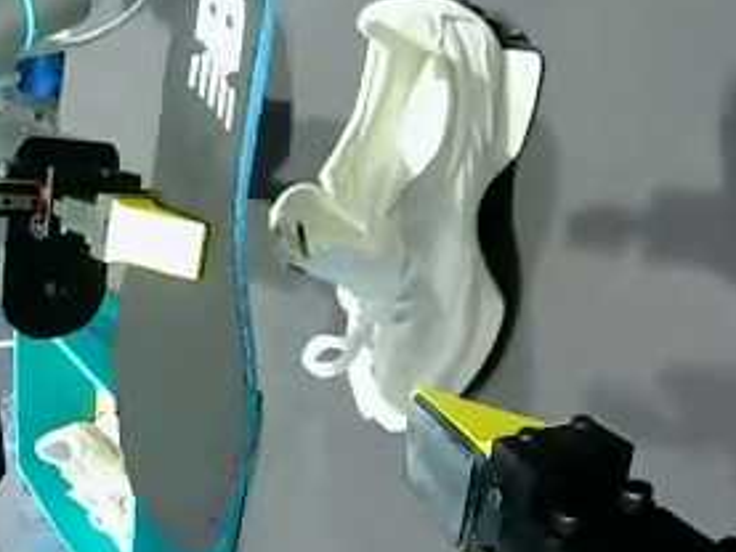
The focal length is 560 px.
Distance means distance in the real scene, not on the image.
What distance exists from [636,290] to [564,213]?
0.07 metres

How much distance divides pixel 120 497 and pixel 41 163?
0.51 m

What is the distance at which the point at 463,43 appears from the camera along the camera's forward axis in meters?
0.30

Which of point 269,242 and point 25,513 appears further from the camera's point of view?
point 25,513

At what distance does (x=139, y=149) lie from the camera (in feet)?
2.23

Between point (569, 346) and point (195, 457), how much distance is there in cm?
25.2

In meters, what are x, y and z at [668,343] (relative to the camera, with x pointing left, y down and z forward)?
(-0.190, 0.047, 0.316)

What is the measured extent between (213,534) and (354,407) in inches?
10.82

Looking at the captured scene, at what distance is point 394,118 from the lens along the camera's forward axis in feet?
1.18

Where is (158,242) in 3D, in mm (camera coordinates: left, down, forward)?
(79, -12, 202)

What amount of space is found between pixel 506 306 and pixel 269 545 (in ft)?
1.22

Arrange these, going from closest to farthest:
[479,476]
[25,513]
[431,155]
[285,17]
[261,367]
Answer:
[479,476] → [431,155] → [285,17] → [261,367] → [25,513]

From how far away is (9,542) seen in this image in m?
3.75

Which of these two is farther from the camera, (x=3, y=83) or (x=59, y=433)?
(x=59, y=433)

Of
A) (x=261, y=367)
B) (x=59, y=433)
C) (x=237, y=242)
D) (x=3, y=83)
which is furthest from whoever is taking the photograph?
(x=59, y=433)

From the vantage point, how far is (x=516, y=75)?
0.35 meters

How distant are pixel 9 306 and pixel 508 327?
0.31m

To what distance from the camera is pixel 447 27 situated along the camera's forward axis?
293 millimetres

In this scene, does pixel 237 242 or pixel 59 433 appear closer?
pixel 237 242

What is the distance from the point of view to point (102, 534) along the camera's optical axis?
2.034 ft

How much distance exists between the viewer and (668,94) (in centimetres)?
30.0

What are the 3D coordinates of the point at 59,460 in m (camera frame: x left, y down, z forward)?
(0.407, 0.273, 0.669)

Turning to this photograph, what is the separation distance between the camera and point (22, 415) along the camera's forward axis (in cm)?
69.8
